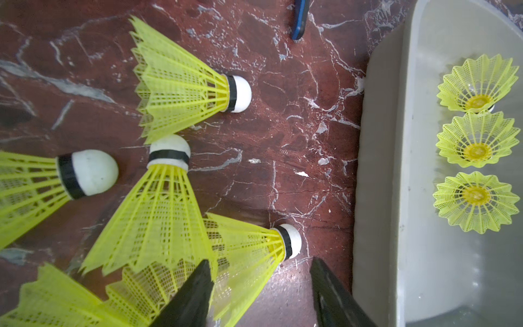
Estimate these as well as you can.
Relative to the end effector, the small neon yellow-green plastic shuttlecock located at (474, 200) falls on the right.
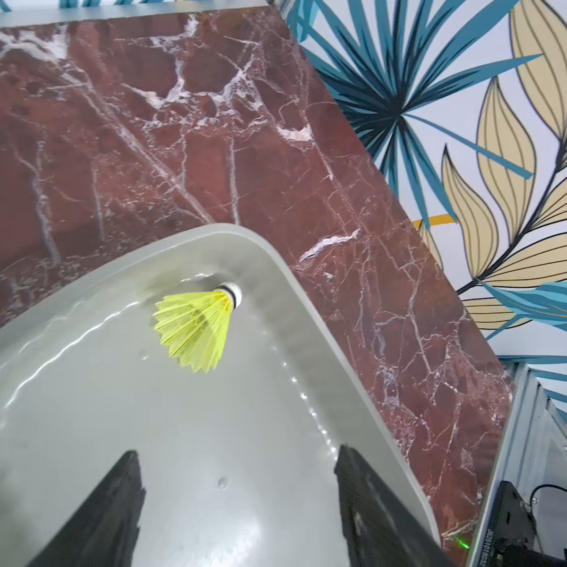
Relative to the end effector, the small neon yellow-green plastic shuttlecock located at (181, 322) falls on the left.
